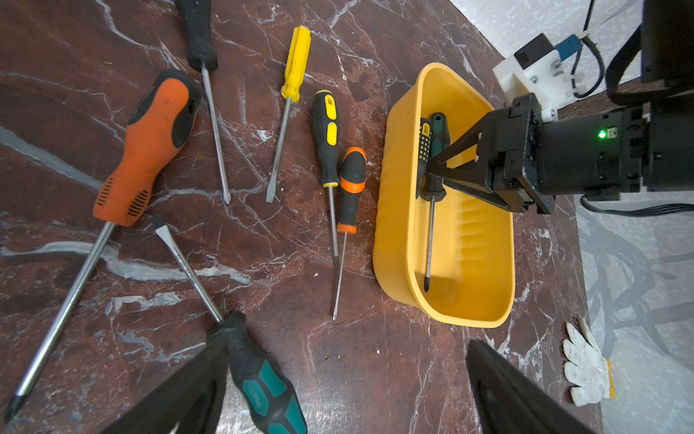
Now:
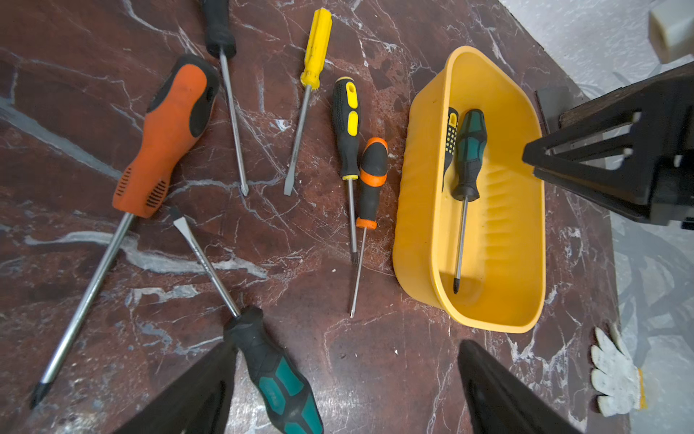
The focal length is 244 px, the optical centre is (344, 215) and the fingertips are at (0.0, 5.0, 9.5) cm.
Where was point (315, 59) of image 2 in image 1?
[295, 73]
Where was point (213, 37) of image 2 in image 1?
[195, 52]
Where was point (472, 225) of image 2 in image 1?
[446, 227]
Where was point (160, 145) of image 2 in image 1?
[142, 156]
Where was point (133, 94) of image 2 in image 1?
[114, 106]
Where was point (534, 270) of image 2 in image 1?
[505, 268]
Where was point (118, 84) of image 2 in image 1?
[99, 96]
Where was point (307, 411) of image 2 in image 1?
[290, 411]
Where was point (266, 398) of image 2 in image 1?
[250, 401]
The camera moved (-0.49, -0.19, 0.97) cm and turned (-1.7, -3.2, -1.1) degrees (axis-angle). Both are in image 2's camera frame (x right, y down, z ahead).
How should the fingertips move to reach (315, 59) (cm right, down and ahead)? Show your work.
In image 1: (295, 73)
Lens distortion: small
Corrected for the turn = (295, 73) rotated by (1.7, 3.2, 1.1) degrees = (311, 64)
Shift in y = 64 - 59 = 5 px, too small to triangulate
Estimated depth ≈ 20.9 cm
Right of the camera ≈ -2.5 cm
Down from the camera ≈ -12.6 cm
From the fingertips = (right, down, depth) - fingertips = (-2.5, -12.6, 20.9) - (0.0, 5.0, 9.5) = (-2.5, -17.6, 11.4) cm
Between the fingers? no
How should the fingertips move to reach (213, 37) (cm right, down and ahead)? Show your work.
In image 1: (195, 52)
Lens distortion: small
Corrected for the turn = (195, 52) rotated by (1.7, 3.2, 1.1) degrees = (213, 44)
Shift in y = 44 - 37 = 7 px, too small to triangulate
Estimated depth ≈ 17.0 cm
Right of the camera ≈ -9.2 cm
Down from the camera ≈ -11.7 cm
From the fingertips = (right, down, depth) - fingertips = (-9.2, -11.7, 17.0) - (0.0, 5.0, 9.5) = (-9.2, -16.7, 7.5) cm
Between the fingers? no
